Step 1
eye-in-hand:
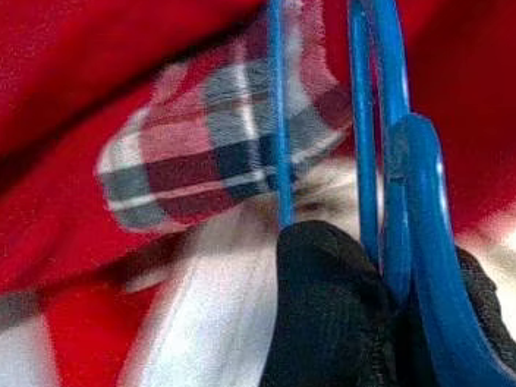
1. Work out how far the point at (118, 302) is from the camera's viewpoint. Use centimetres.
25.6cm
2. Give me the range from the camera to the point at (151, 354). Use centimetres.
21.6cm
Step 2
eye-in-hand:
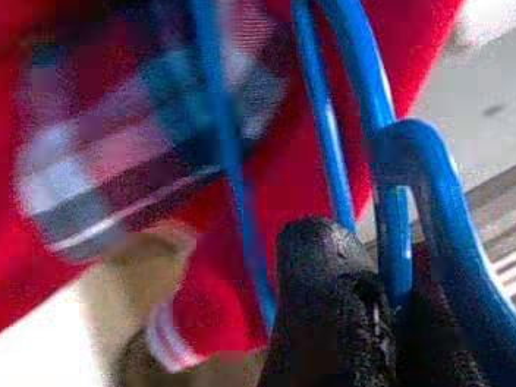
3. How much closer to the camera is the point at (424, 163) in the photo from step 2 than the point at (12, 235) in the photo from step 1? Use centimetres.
15.5cm
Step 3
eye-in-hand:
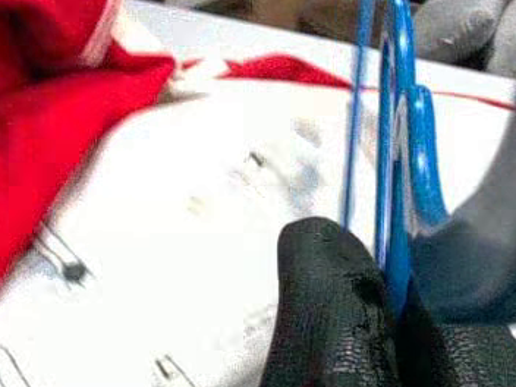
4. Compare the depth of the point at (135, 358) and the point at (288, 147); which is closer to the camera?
The point at (135, 358)
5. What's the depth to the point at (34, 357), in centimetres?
19.8cm
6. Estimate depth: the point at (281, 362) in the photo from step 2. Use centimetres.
6.6cm
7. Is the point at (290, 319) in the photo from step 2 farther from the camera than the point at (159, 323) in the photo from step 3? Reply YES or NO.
NO
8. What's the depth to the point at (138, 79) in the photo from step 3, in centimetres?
32.0cm
